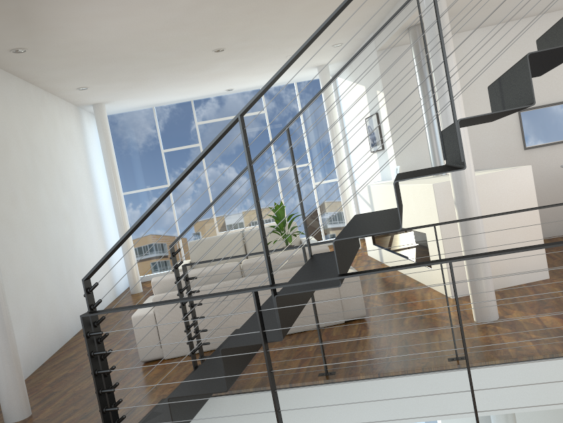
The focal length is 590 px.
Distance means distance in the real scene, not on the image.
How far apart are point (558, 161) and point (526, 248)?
14.7 ft

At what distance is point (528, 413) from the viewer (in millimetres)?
3732

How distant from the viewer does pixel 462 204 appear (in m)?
3.52

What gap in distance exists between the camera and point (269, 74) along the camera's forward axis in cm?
746

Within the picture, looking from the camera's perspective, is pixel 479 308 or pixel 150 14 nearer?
pixel 479 308

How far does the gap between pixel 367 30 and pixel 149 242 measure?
171 inches

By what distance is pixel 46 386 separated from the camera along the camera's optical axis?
398cm

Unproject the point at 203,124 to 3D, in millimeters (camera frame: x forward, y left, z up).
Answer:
(8463, 1108, 1238)

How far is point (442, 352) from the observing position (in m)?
3.16

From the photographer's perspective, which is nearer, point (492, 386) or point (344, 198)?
point (492, 386)

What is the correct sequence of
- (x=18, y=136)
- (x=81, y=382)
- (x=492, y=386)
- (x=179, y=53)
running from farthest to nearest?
1. (x=179, y=53)
2. (x=18, y=136)
3. (x=81, y=382)
4. (x=492, y=386)

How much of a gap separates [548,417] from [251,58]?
14.6 ft

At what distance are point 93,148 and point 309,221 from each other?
3.14 m

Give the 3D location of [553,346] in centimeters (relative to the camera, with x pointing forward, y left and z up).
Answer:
(295, -137, -68)

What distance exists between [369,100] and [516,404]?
4514mm

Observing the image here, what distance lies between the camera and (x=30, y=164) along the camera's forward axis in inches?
206

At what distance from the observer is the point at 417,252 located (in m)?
4.92

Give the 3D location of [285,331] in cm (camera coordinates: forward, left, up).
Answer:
(220, -1, -45)

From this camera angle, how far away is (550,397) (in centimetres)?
286

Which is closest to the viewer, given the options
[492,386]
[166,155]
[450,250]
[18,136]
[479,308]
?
[492,386]

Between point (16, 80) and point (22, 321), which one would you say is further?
point (16, 80)

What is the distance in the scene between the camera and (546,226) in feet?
19.5

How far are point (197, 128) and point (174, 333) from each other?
190 inches
